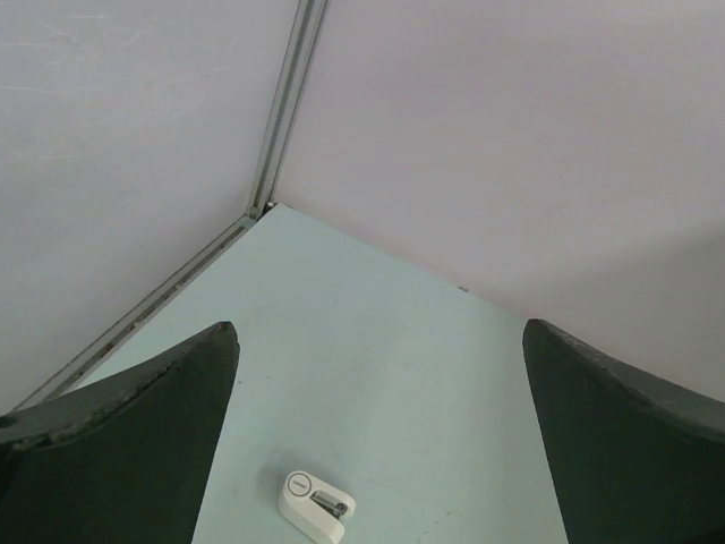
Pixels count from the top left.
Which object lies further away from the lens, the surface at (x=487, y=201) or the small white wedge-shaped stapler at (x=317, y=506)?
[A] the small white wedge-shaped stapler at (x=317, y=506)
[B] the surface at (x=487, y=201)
[B] the surface at (x=487, y=201)
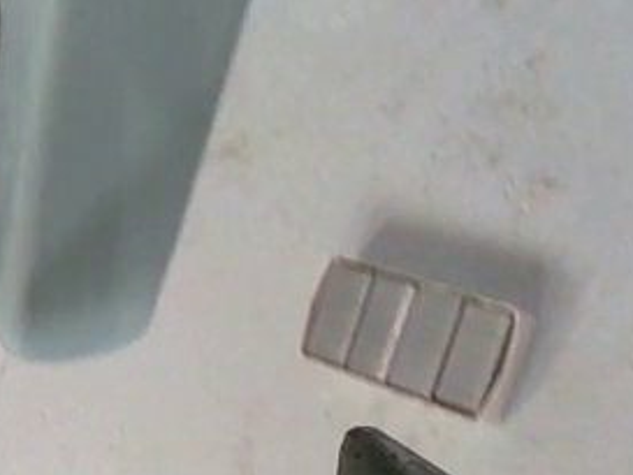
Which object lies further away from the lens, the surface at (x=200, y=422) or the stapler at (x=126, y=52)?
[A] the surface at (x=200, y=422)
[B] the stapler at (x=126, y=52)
[A] the surface at (x=200, y=422)
